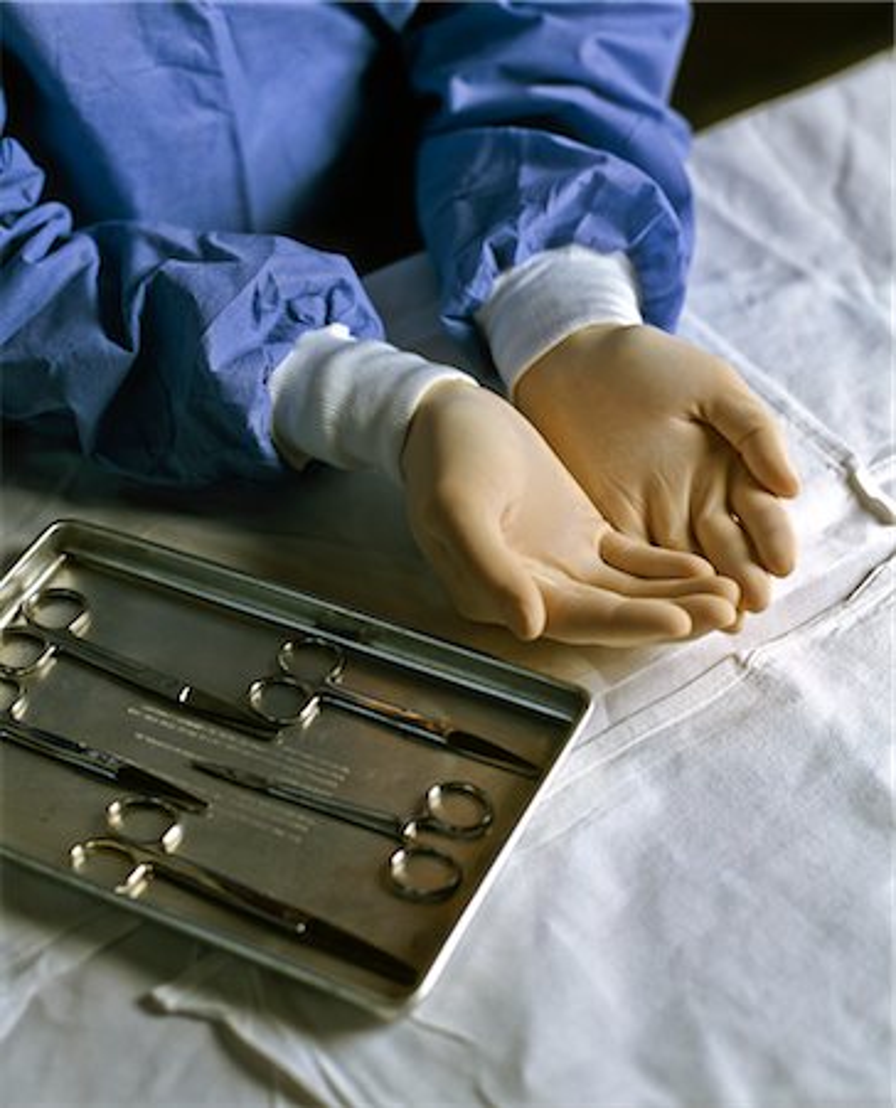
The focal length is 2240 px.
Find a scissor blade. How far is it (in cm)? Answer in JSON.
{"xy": [358, 951], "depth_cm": 89.1}
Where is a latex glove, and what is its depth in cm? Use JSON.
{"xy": [540, 535], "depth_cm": 100.7}
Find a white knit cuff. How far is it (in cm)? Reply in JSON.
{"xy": [348, 400], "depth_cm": 106.0}
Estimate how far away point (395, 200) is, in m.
1.322
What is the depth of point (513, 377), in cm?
110.8
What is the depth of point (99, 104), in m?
1.102
